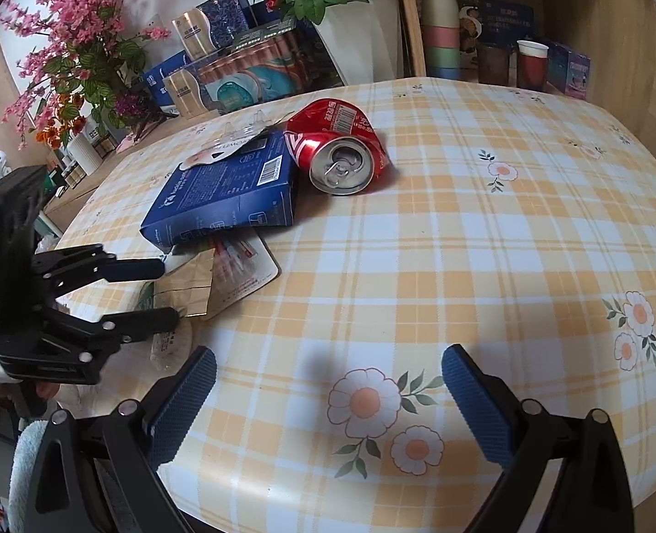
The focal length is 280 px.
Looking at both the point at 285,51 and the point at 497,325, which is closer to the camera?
the point at 497,325

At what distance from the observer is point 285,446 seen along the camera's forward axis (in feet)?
0.42

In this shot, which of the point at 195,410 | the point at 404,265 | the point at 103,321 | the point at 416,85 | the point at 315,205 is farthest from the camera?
the point at 416,85

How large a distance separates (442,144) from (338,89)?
26.9 cm

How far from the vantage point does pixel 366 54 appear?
0.39 metres

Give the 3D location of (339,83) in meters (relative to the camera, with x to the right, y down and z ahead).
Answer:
(0.023, -0.391, 0.511)

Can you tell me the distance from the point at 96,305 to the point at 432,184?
373 mm

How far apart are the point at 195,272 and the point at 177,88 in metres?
0.77

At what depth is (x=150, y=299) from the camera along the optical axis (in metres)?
0.18

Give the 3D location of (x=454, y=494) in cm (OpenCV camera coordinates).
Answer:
(6.1, 11.1, 9.3)

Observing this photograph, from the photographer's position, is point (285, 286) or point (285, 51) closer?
point (285, 286)

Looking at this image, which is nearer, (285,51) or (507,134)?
(507,134)

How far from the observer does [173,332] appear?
0.18m

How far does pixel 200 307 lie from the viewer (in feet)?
0.55

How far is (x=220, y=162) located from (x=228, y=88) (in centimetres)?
35.5

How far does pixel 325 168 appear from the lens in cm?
20.8

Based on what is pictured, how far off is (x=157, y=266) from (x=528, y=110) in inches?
19.31

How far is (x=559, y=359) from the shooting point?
11.5 cm

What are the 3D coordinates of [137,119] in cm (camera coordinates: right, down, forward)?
(-71.0, -55.0, 77.0)

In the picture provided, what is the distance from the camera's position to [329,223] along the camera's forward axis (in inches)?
8.71

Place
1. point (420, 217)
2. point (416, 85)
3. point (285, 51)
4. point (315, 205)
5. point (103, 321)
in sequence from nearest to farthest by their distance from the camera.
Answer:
point (103, 321) → point (420, 217) → point (315, 205) → point (416, 85) → point (285, 51)

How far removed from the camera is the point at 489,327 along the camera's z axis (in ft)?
0.46

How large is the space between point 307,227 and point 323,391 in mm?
129
